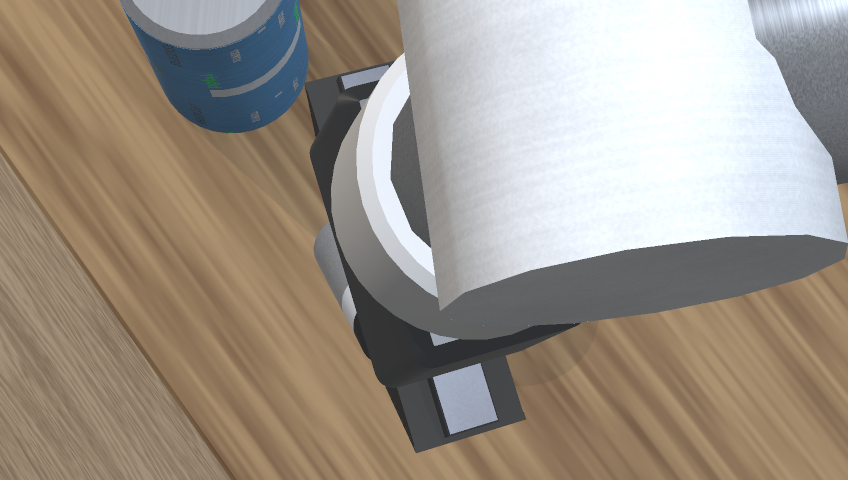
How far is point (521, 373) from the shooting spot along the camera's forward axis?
27.70 inches

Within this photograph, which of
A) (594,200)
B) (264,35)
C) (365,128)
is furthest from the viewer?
(264,35)

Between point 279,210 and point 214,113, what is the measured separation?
5.4cm

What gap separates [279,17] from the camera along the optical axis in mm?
623

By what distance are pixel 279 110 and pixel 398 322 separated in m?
0.321

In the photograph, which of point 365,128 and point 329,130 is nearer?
point 365,128

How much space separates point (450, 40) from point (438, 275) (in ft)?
0.133

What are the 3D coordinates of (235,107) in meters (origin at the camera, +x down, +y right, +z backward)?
(-0.054, -0.077, -0.684)

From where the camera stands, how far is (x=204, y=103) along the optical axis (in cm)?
67.9

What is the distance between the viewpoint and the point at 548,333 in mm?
411

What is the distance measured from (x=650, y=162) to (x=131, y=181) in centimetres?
48.9

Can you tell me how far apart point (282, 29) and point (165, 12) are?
0.050 m

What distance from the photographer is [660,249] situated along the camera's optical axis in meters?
0.259

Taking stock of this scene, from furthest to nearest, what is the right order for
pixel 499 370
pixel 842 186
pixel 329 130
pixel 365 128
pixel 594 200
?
pixel 842 186 → pixel 499 370 → pixel 329 130 → pixel 365 128 → pixel 594 200

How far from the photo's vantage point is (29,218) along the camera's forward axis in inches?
65.90

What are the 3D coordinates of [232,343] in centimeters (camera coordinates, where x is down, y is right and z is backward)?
(4.4, -8.1, -70.5)

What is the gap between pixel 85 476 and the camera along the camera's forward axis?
1.621 m

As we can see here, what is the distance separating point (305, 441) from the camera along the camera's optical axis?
2.286 ft

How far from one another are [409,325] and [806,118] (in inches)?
5.96

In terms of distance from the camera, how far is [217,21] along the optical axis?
60.7cm

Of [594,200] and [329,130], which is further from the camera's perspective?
[329,130]

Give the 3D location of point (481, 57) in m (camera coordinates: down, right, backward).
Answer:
(-0.030, 0.009, -0.271)
